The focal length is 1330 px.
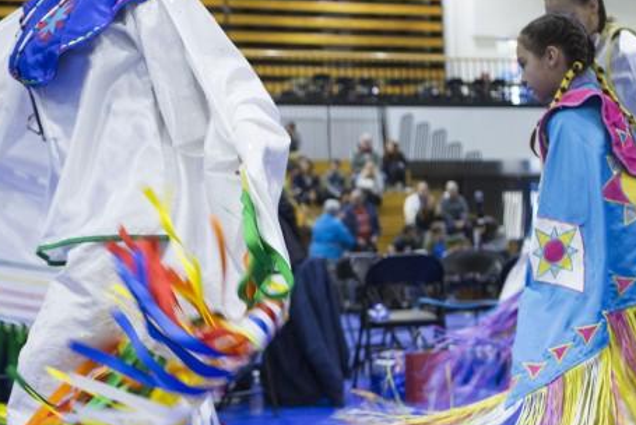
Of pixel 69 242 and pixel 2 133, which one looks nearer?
pixel 69 242

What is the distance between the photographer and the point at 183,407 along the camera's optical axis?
6.54 feet

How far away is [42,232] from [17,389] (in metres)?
0.28

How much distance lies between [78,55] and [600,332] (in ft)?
3.91

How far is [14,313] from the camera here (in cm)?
279

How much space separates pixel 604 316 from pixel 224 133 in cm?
101

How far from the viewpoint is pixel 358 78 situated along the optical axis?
18480mm

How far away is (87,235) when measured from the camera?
7.14 feet

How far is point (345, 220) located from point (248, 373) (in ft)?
19.2

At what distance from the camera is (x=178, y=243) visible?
2.09 metres

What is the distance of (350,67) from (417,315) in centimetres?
1241

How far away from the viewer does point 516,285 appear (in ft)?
14.2

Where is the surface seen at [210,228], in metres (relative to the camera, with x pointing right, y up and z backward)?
(-0.18, -0.03, -2.21)

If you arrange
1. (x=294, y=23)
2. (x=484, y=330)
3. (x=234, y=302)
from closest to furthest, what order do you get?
(x=234, y=302) → (x=484, y=330) → (x=294, y=23)

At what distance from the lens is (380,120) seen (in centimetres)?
1687

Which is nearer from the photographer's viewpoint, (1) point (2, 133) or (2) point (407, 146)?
(1) point (2, 133)

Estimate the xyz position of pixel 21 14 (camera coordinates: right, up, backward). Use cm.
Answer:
(-55, 36, -242)

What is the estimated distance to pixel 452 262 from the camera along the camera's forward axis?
303 inches

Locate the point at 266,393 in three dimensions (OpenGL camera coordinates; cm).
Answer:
(-24, -83, -608)

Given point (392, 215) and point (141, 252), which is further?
point (392, 215)

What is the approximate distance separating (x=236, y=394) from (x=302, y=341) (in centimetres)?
42

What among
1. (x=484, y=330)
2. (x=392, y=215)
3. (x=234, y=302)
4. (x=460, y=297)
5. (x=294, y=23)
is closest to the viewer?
(x=234, y=302)

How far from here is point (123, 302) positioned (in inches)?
81.3
